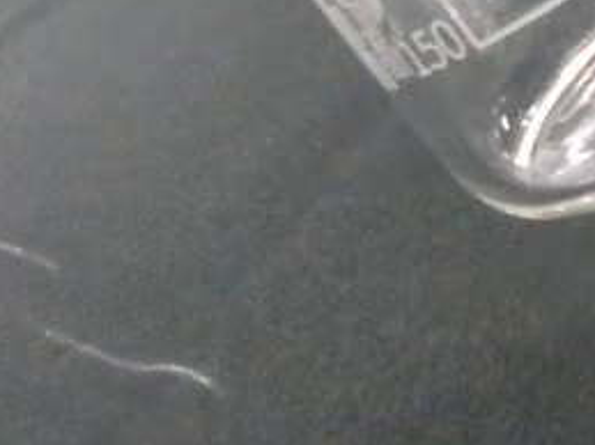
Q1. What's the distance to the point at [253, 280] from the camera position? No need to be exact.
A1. approximately 234 millimetres

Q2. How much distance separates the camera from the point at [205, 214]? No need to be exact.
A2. approximately 267 millimetres

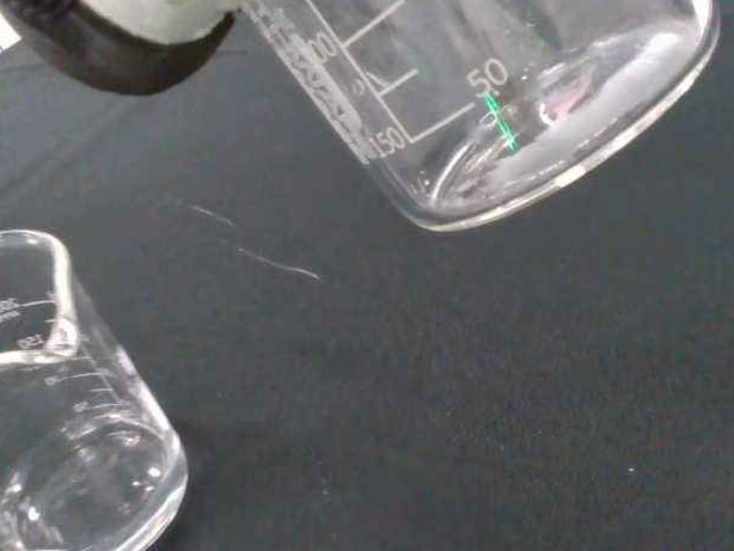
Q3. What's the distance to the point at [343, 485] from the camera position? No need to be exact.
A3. approximately 252 millimetres

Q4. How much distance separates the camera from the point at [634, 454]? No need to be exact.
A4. approximately 237 millimetres

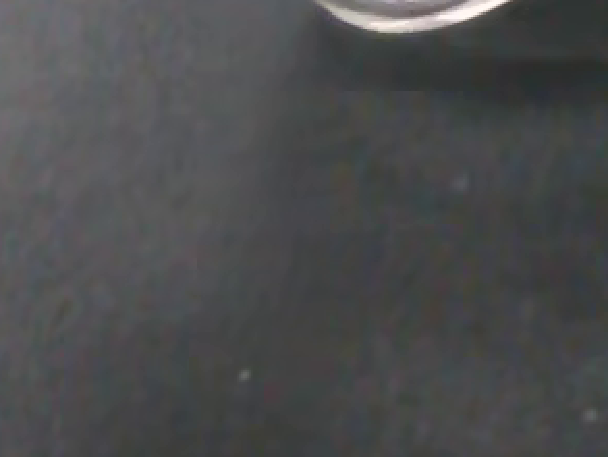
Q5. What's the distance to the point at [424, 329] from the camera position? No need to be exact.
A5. approximately 118 millimetres

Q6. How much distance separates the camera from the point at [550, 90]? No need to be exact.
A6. approximately 137 millimetres

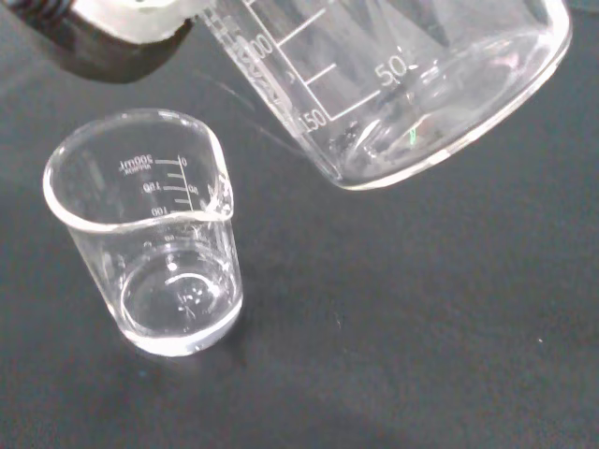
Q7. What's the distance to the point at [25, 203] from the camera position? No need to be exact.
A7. approximately 347 millimetres

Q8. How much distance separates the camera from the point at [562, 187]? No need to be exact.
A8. approximately 352 millimetres

